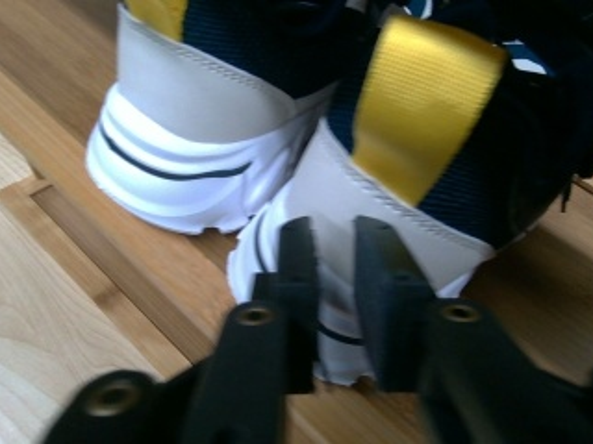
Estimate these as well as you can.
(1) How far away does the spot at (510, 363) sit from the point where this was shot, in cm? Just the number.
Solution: 5.8
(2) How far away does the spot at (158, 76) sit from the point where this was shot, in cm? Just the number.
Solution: 13.1
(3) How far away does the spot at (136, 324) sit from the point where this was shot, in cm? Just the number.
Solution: 32.0
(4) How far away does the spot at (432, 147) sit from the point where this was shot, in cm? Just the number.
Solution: 10.8
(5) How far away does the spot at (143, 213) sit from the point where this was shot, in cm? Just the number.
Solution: 15.2
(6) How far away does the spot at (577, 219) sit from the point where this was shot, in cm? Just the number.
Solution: 21.7
